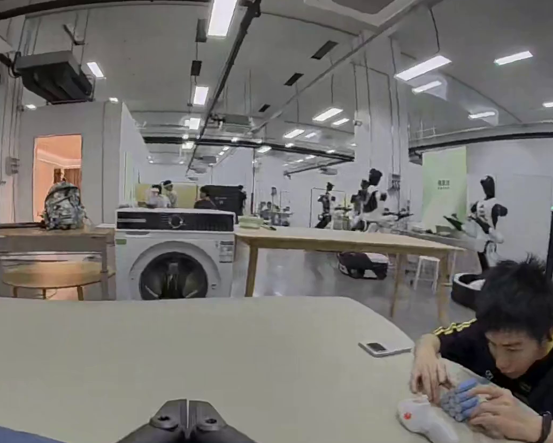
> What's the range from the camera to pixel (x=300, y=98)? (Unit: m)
7.666 metres
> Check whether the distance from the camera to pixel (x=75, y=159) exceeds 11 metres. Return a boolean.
false
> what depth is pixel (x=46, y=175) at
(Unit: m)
5.216 metres
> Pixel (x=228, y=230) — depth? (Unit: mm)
1482 millimetres
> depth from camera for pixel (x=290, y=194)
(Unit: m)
7.608 metres
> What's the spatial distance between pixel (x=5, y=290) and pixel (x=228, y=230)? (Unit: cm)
144.4 centimetres
